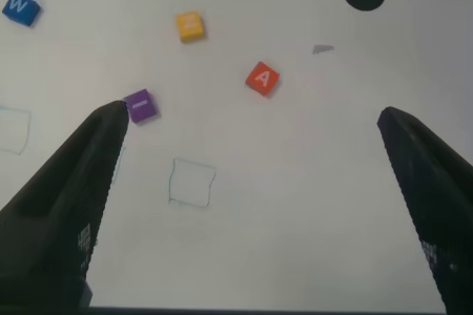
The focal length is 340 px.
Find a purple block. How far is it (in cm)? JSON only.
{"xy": [139, 101], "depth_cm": 39.4}
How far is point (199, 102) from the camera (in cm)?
41.5
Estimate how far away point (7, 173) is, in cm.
38.7
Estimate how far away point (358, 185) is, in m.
0.408
